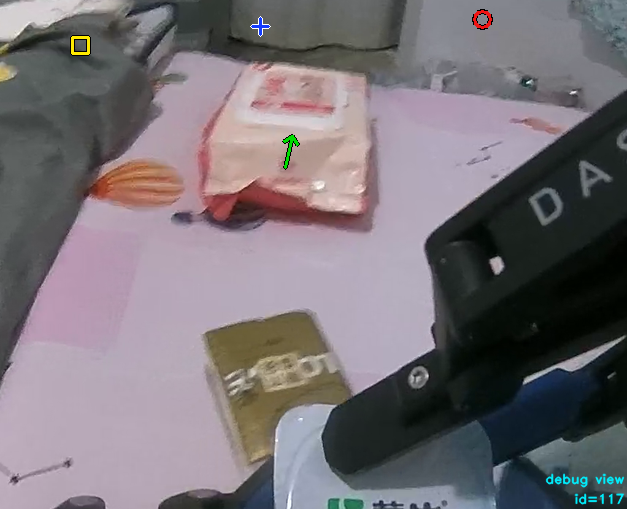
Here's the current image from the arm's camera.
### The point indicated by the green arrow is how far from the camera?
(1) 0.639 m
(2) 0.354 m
2

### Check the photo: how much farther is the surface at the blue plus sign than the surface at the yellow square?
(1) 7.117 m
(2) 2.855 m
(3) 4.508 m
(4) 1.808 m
4

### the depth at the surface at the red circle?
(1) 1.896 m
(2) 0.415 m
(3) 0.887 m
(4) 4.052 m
1

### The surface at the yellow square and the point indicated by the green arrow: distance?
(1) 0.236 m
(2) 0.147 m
1

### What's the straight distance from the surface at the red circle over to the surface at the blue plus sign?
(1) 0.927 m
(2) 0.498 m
1

